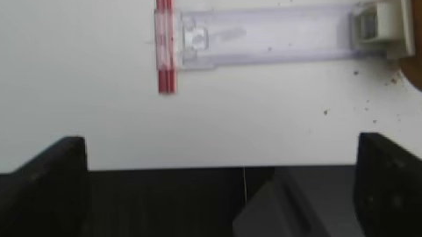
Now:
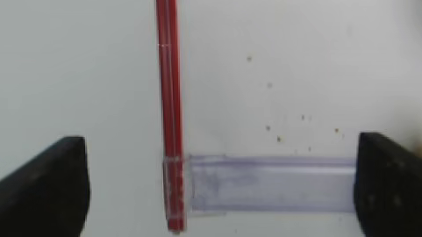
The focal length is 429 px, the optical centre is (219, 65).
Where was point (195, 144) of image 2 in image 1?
[185, 1]
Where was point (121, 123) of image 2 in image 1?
out of view
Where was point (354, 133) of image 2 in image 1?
out of view
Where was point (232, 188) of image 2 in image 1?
[220, 46]
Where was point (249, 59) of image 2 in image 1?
out of view
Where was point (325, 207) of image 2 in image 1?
[310, 63]
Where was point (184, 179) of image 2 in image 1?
[175, 38]
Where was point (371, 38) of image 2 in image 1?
out of view
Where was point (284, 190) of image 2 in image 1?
[270, 47]
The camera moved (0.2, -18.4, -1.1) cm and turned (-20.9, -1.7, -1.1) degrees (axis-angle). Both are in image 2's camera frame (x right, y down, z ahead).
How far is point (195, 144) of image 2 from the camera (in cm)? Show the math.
Same point in image 1: (185, 1)
Lens distortion: small
Without the rotation = (185, 1) rotated by (20.9, 1.7, 1.1) degrees = (197, -177)
Disparity in y = -177 − 144 = -321 px
Pixels from centre = -177 − 65 = -242 px
Depth = (focal length × move down − pixels from centre × move ahead) ÷ disparity = (429 × (-18.4) − (-242) × (-1.1)) ÷ (-321) = (-7893.6 − 266.2) ÷ (-321) = -8159.8 ÷ (-321) = 25.4 cm
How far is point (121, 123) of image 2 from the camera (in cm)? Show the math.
Same point in image 1: out of view, so can't triangulate
Depth ≈ 25.3 cm
